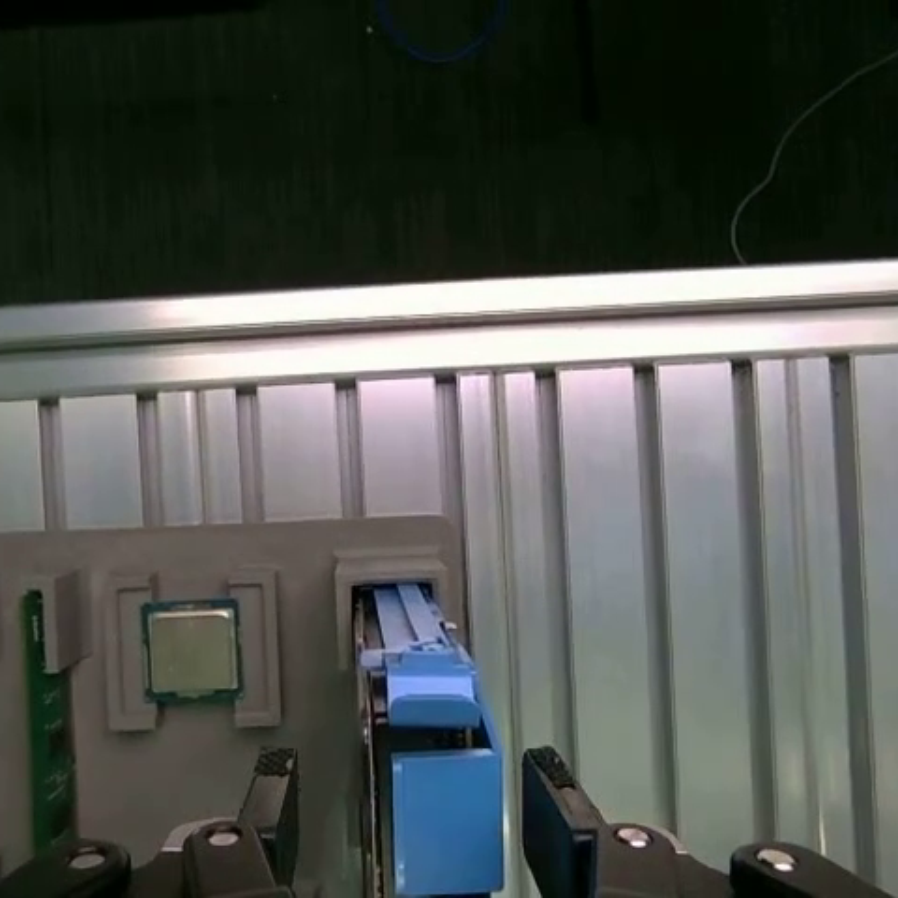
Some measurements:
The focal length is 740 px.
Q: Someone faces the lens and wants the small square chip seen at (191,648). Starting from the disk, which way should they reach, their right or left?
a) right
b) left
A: a
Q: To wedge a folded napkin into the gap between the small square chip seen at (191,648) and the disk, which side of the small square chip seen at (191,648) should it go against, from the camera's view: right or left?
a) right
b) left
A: a
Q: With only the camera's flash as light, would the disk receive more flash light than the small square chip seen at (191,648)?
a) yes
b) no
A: a
